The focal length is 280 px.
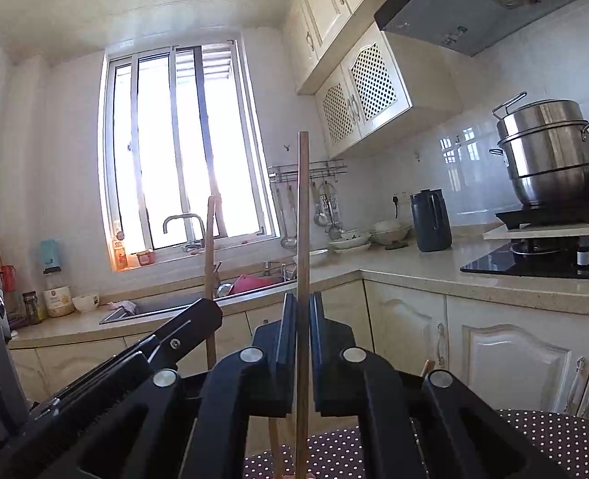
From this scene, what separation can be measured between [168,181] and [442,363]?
140.3cm

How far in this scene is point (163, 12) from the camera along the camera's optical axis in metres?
1.004

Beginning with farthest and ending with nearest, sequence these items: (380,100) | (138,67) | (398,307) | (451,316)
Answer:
(138,67) > (380,100) > (398,307) > (451,316)

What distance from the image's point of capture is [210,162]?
1.389 metres

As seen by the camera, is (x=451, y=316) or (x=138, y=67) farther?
(x=138, y=67)

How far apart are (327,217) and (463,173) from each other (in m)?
0.734

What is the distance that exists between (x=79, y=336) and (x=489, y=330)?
1108mm

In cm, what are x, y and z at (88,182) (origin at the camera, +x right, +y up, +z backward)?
(-102.8, 27.5, -109.6)

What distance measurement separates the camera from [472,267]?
56.0 cm

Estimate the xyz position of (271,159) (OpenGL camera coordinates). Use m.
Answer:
(-0.122, 0.420, -1.433)

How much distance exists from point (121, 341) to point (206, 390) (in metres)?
0.854

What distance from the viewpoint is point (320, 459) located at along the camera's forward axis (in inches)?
10.92

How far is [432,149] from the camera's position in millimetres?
1099

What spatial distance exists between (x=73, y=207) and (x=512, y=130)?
170.4cm

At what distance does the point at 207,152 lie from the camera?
54.59 inches

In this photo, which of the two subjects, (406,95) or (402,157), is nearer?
(406,95)

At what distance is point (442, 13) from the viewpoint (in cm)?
48.8

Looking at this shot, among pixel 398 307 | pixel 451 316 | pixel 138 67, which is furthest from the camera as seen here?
pixel 138 67

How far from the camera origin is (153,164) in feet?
4.233

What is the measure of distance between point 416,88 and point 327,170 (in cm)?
72.8

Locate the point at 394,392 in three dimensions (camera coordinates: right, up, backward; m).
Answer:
(0.027, -0.042, -0.065)

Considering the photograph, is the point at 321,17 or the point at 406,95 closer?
the point at 406,95

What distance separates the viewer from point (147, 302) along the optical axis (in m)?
1.109
